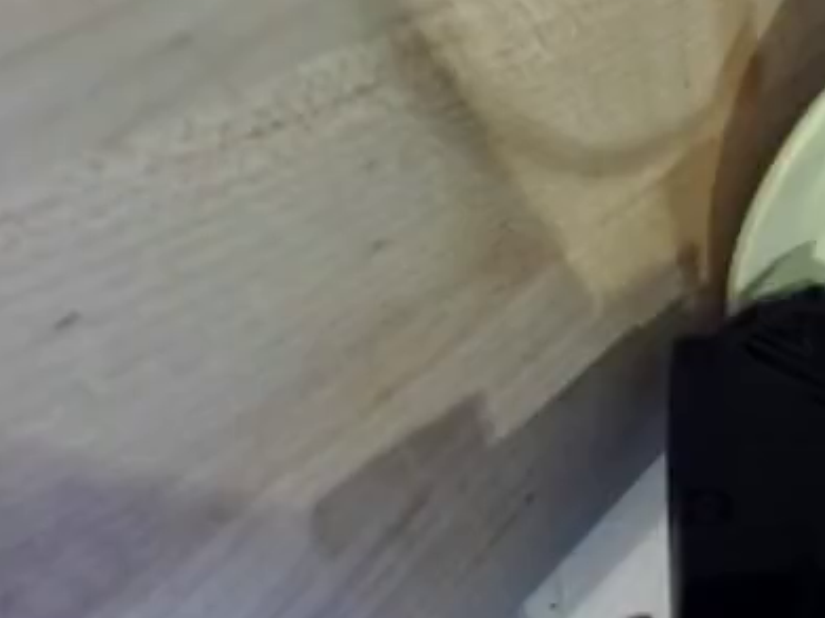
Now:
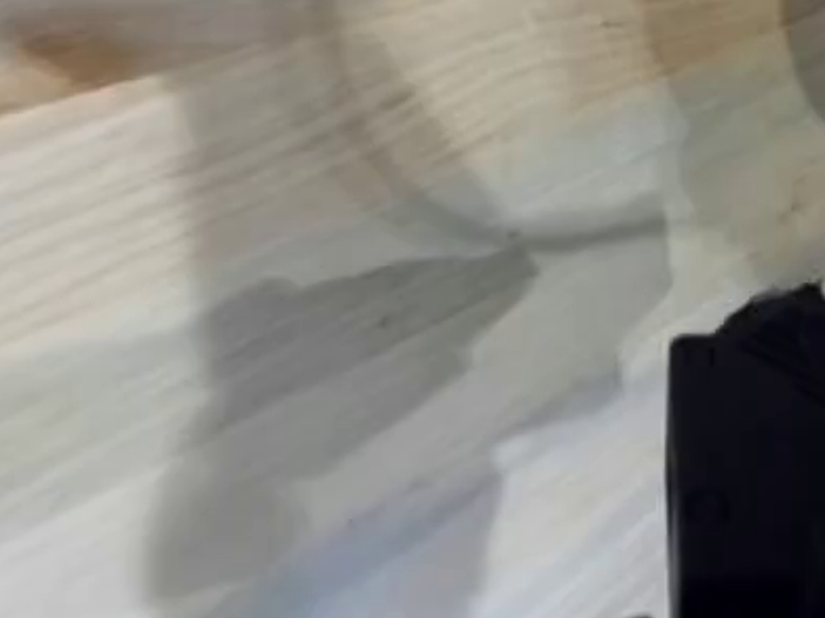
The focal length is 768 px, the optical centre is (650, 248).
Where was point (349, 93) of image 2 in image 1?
[327, 564]
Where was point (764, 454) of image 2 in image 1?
on the gripper
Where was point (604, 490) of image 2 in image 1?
out of view
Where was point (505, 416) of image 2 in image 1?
out of view
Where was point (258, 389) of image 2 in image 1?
out of view
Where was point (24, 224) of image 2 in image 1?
out of view
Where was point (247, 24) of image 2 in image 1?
[119, 562]
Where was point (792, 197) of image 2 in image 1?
hidden
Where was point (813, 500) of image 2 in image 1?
on the gripper
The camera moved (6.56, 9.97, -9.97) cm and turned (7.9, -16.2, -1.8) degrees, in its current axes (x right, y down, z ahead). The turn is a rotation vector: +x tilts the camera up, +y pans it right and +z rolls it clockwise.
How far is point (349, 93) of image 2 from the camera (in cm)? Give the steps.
In image 1: (327, 564)
Lens distortion: small
Without the rotation = (327, 564) rotated by (-7.9, 16.2, 1.8) degrees = (538, 659)
Parallax in y = 659 - 93 = 566 px
Pixels from centre = 659 - 248 = 411 px
Depth = (focal length * move down - pixels from centre * move ahead) / parallax = (768 * 9.97 - 411 * (-9.97)) / 566 = (7656.96 - (-4097.67)) / 566 = 11754.63 / 566 = 20.8 cm
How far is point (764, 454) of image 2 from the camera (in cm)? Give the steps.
In image 1: it moves with the camera, so can't triangulate
Estimated depth: about 13.6 cm
